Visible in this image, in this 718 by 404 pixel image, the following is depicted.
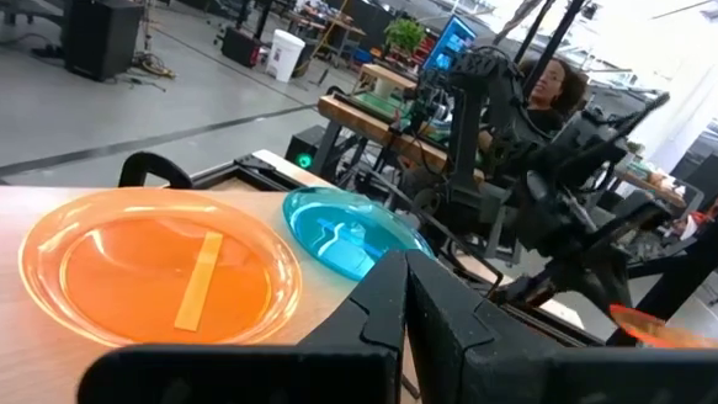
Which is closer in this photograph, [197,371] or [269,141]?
[197,371]

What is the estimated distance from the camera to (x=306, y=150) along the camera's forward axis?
2.192 m

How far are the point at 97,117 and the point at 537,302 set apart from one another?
9.164 feet

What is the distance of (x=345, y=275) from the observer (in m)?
0.337

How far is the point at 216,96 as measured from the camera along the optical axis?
3.720 meters

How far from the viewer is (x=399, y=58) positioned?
233.5cm

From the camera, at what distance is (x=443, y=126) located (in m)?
1.746

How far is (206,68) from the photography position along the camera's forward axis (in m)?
4.395

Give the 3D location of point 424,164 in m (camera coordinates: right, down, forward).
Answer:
(0.271, -0.155, 1.634)

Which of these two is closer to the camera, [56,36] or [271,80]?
[56,36]

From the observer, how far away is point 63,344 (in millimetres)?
190

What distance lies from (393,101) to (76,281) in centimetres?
189.1

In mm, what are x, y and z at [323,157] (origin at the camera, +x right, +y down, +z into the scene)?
(-179, -230, 2041)

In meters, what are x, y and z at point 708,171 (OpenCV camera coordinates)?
(3.935, -0.339, 4.292)

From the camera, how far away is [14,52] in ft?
9.192

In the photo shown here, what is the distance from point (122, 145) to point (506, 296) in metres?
2.357

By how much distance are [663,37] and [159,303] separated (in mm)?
5488

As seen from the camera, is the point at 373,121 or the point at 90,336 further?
the point at 373,121

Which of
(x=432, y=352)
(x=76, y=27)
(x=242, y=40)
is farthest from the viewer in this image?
(x=242, y=40)

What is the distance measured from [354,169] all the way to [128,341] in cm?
257.5

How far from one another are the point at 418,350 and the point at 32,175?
2254 millimetres

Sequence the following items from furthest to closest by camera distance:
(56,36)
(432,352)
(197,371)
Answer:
(56,36) → (432,352) → (197,371)

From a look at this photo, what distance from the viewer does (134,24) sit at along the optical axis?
317.9 cm
